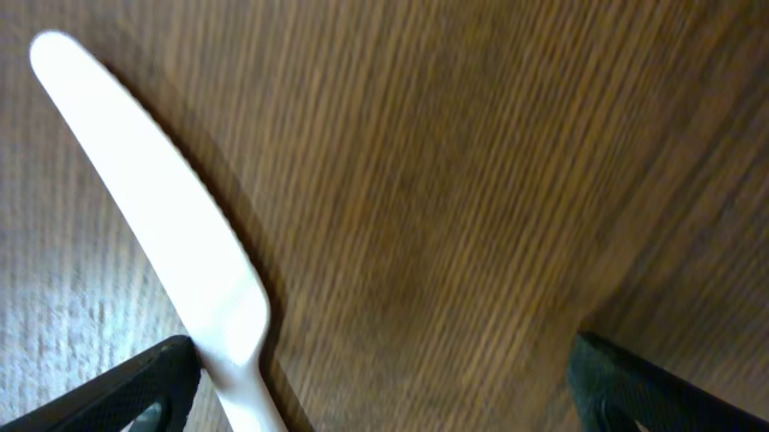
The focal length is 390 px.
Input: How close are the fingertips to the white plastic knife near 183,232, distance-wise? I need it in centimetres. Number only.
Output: 5.5
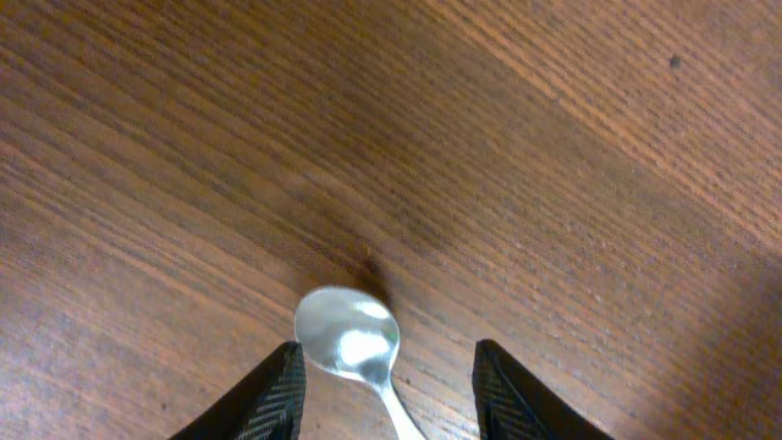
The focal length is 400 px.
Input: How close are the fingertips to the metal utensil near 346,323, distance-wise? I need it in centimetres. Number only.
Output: 2.4
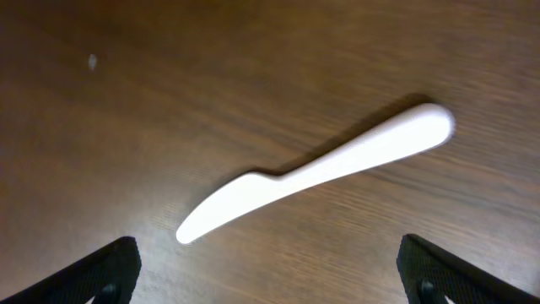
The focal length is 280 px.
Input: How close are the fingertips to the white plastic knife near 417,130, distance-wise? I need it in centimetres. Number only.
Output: 9.9
